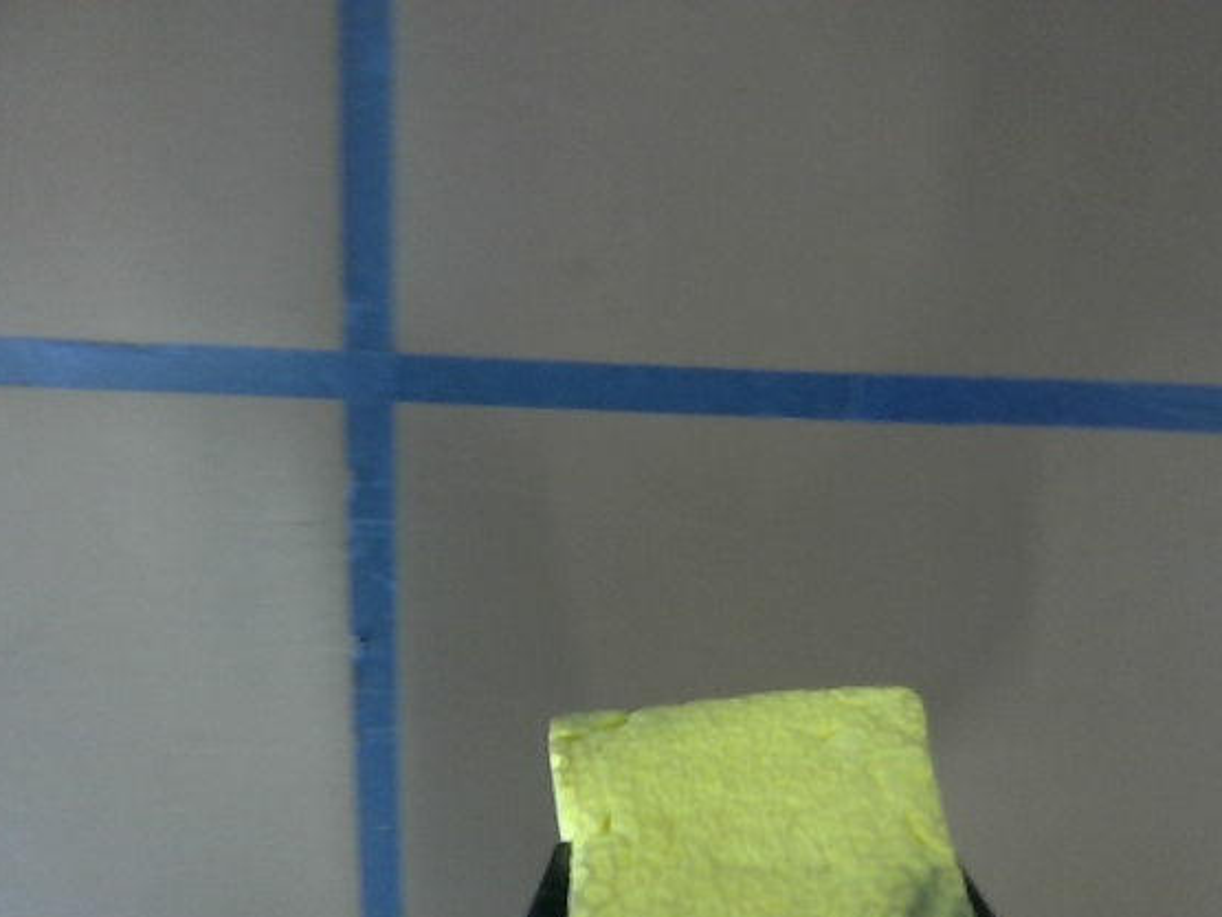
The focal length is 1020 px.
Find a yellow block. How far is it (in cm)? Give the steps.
Position in the image: (770, 907)
Opposite edges: (569, 895), (957, 867)
Size in pixels = sqrt((957 - 569)^2 + (895 - 867)^2) = 389 px
Real size ≈ 5.1 cm
Depth = focal length * real size / size in pixels = 1020 * 5.1 / 389 = 13.4 cm
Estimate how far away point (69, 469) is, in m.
0.209
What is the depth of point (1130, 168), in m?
0.196
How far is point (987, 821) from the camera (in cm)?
24.5
